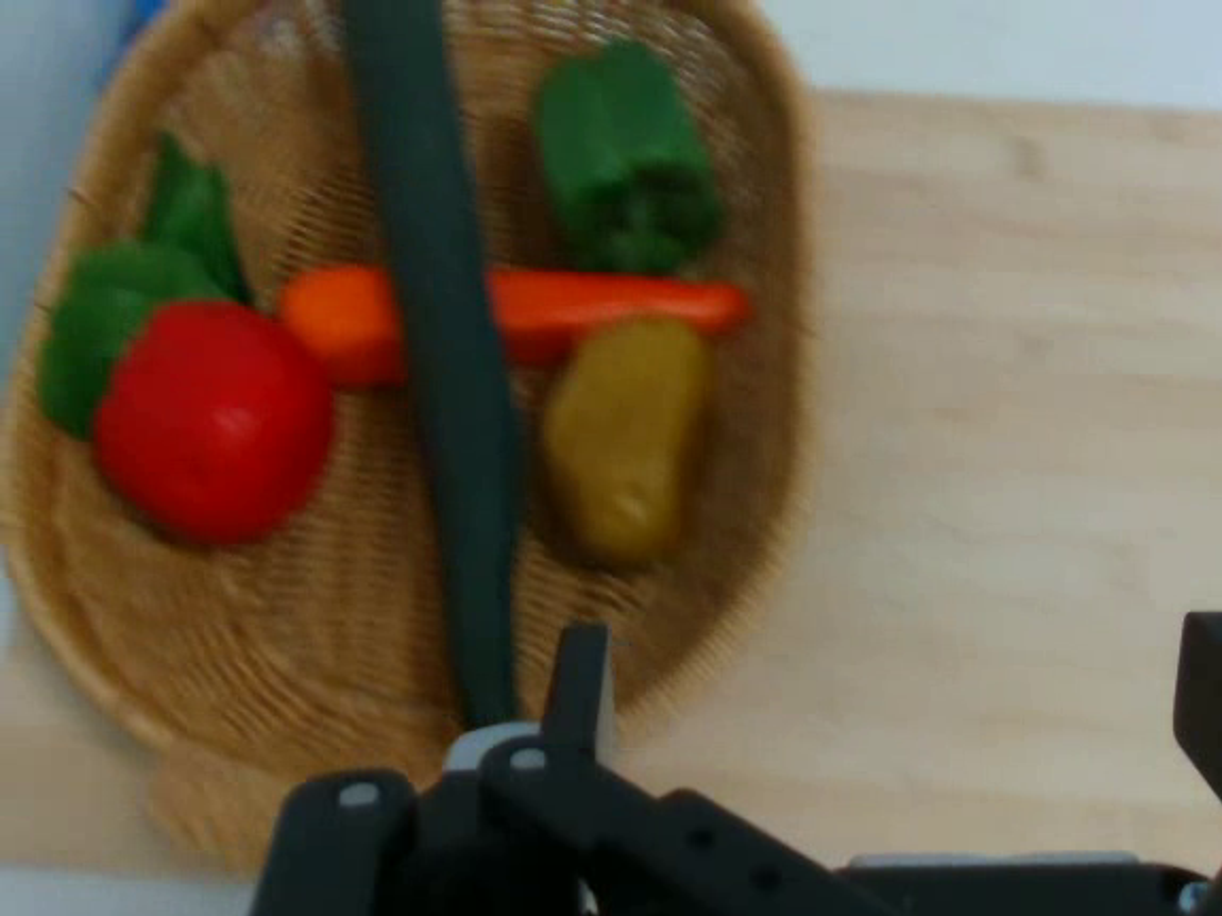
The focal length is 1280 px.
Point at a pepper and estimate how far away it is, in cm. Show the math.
Pixel: (625, 160)
Edges: (583, 55), (664, 272)
Size in the image = √((664 - 583)² + (272 - 55)²) = 232 px
Actual size ≈ 9.0 cm
Depth = focal length · actual size / size in the image = 1280 · 9.0 / 232 = 49.7 cm
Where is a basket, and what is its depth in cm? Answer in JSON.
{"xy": [270, 664], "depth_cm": 44.0}
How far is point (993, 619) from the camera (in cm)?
46.3
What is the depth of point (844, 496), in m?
0.483
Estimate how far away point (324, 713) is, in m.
0.433
